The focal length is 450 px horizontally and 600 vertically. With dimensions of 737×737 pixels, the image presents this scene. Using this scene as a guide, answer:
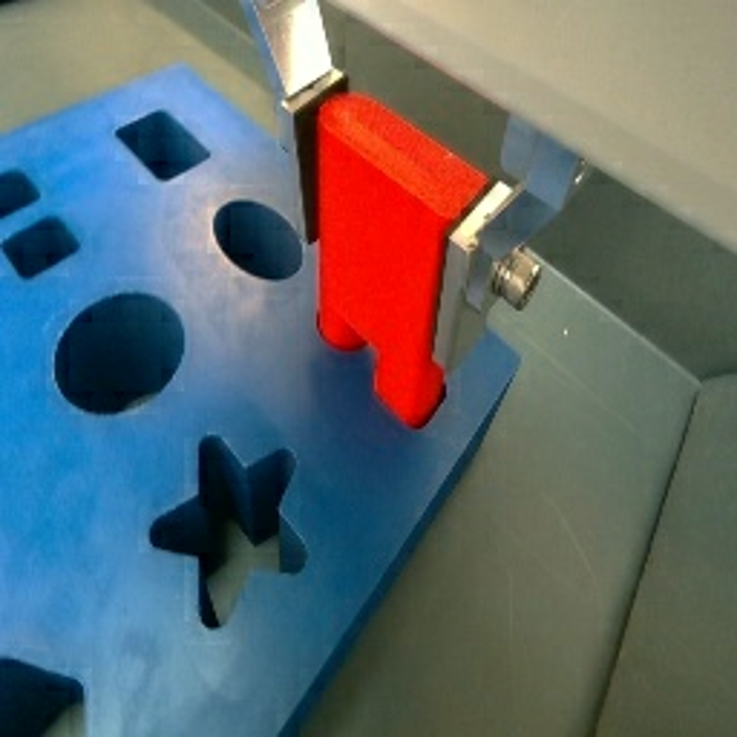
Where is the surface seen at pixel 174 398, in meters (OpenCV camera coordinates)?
(-0.064, 0.008, 0.155)

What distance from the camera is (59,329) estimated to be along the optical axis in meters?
0.161

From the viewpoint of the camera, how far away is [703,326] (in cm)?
25.0

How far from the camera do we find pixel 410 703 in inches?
6.45

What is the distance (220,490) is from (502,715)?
12.4 centimetres

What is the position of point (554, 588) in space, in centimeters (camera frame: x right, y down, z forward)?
(8.3, 7.1, 19.1)

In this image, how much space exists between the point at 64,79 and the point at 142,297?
24.3 cm

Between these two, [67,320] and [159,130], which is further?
[159,130]

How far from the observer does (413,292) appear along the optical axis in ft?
0.412

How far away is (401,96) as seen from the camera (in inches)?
12.66

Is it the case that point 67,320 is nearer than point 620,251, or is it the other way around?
point 67,320

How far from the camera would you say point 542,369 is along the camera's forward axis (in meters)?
0.250

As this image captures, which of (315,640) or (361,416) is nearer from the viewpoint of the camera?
(315,640)

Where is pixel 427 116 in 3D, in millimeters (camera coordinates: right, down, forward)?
(47, -133, 315)

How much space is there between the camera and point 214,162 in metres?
0.218

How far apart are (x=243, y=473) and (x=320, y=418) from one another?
30 millimetres

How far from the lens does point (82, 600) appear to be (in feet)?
0.397

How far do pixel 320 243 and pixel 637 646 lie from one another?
0.167 m

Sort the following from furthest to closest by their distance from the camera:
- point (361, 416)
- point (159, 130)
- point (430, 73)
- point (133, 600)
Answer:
point (430, 73) → point (159, 130) → point (361, 416) → point (133, 600)

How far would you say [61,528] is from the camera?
0.424 ft

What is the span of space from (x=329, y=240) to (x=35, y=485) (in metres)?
0.105

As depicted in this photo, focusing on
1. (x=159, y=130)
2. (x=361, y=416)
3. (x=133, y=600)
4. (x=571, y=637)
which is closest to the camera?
(x=133, y=600)

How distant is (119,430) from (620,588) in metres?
0.207
